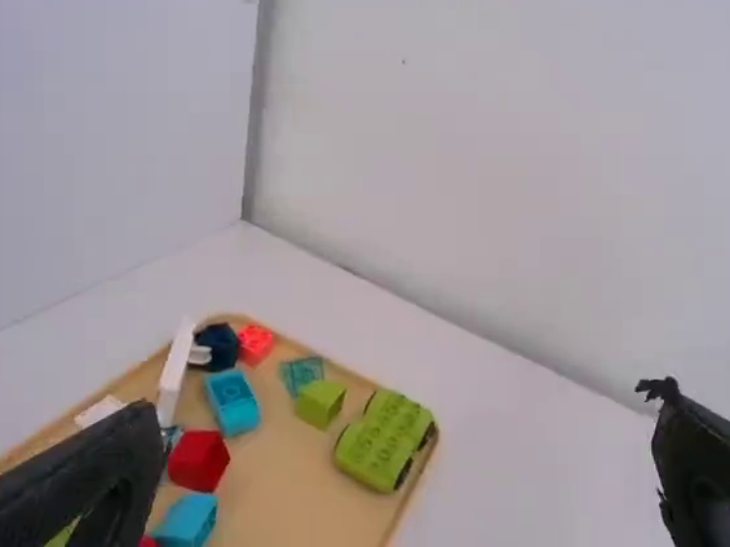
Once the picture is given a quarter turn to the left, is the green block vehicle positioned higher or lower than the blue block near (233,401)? higher
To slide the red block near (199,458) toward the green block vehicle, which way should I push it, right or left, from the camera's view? right
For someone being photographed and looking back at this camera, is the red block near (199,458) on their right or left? right
